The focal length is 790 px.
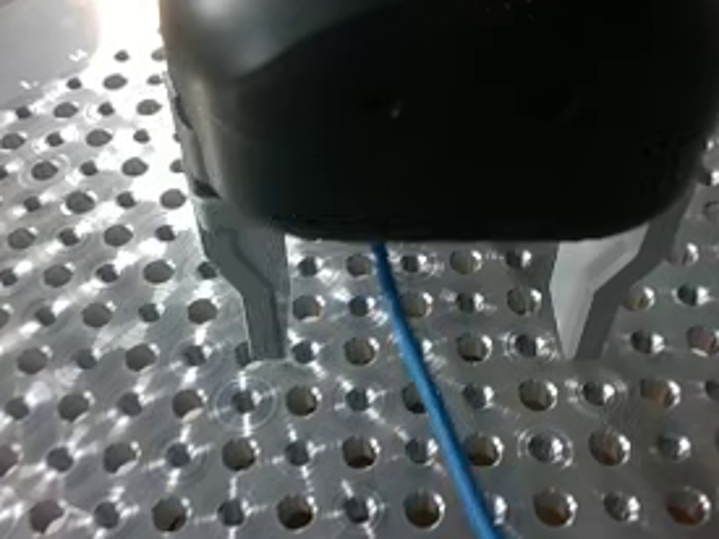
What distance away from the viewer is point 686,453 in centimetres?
17.8

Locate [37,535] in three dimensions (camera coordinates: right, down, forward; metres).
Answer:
(-0.072, 0.060, 0.178)

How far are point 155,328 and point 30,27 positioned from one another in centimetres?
15.6

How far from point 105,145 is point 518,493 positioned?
17.0cm

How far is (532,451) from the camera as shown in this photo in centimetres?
18.3

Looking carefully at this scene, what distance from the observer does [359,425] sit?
18.9cm

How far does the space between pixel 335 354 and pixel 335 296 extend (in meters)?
0.019

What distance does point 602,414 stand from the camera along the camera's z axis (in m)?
0.185

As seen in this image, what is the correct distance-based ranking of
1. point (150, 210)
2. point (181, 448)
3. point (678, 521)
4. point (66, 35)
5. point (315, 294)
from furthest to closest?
point (66, 35), point (150, 210), point (315, 294), point (181, 448), point (678, 521)

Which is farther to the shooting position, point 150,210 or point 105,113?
point 105,113

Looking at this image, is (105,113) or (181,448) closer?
(181,448)

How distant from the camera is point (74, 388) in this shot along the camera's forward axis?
0.202 meters

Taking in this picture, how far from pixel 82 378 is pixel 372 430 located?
77mm

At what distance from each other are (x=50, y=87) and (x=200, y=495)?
16.7 cm

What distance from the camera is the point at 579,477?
0.578ft

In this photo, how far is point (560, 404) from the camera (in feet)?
0.618

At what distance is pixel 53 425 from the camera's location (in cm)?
19.5

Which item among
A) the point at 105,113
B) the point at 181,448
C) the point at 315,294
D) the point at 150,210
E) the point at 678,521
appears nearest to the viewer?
the point at 678,521

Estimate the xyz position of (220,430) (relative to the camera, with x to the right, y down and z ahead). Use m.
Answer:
(-0.034, 0.039, 0.191)

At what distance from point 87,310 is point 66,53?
11.9 cm

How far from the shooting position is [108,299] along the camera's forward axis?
219mm

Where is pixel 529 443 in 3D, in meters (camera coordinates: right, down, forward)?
(0.039, 0.040, 0.182)

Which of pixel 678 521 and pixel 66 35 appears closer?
pixel 678 521
